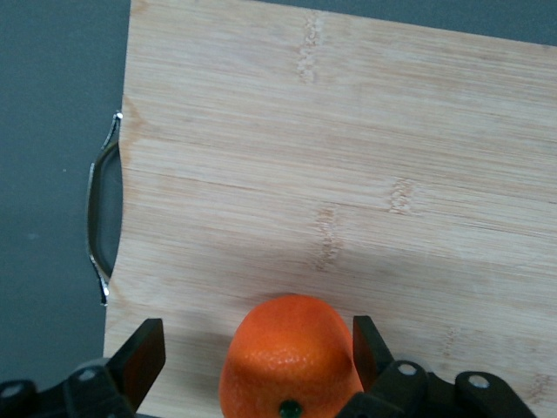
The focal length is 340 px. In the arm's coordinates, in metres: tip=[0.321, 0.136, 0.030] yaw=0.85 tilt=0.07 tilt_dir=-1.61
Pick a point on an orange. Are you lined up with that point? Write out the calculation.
Orange: pixel (291, 358)
Where the gripper would land: (259, 340)
Offset right in the picture ~ 0.016 m
Offset up in the picture ~ 0.003 m
Picture right, in the arm's axes = (cos(yaw), sin(yaw)) = (cos(0.85), sin(0.85)) = (0.660, 0.751)
Picture up, in the arm's axes = (-sin(yaw), cos(yaw)) = (-0.751, 0.660)
Move = offset right * picture right + offset up * picture up = 0.016 * (0.660, 0.751) + 0.003 * (-0.751, 0.660) = (0.008, 0.014) m
Target = tip + move = (0.321, 0.136) + (0.008, 0.014) = (0.329, 0.150) m
Length of the move = sqrt(0.008**2 + 0.014**2) = 0.016 m
Lined up (within 0.02 m)? 0.016 < 0.02, so yes
